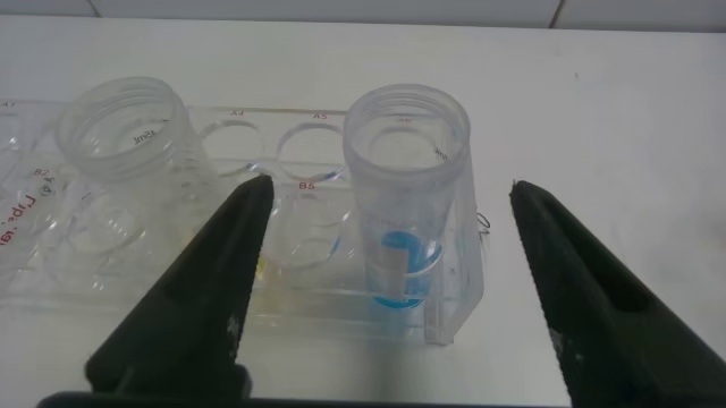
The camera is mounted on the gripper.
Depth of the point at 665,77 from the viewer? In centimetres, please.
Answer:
27.2 centimetres
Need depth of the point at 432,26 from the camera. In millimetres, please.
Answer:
311 millimetres
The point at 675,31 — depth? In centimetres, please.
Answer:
30.0 centimetres
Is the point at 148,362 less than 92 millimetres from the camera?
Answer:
yes
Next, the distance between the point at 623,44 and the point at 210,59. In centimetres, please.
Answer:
33.3 centimetres
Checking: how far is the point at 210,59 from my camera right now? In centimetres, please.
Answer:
29.6 centimetres
